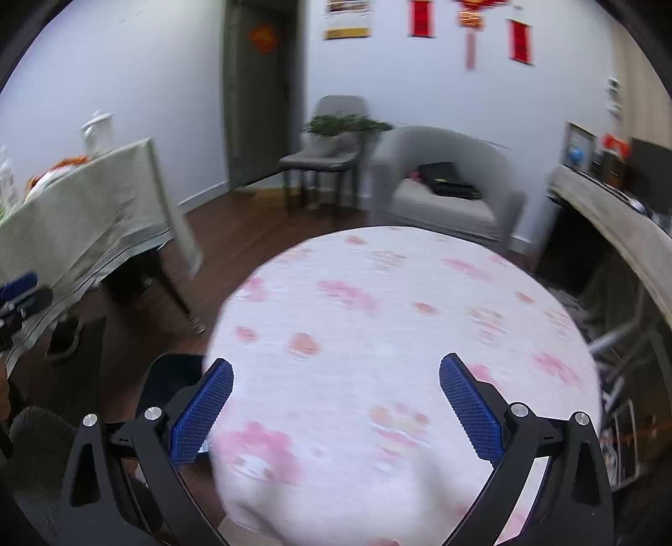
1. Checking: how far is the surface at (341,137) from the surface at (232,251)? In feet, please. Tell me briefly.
Roughly 3.0 ft in a straight line.
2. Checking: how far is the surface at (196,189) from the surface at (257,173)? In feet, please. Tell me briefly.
Roughly 2.5 ft in a straight line.
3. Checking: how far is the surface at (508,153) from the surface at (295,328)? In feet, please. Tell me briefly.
Roughly 5.4 ft in a straight line.
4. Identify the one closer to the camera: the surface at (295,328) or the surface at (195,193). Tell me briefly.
The surface at (295,328) sits closer.
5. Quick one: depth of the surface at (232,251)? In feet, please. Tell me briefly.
About 4.5 ft from the camera.
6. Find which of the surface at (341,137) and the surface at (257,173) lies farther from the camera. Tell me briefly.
The surface at (257,173) is the more distant one.
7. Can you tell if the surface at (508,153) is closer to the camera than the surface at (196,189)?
Yes
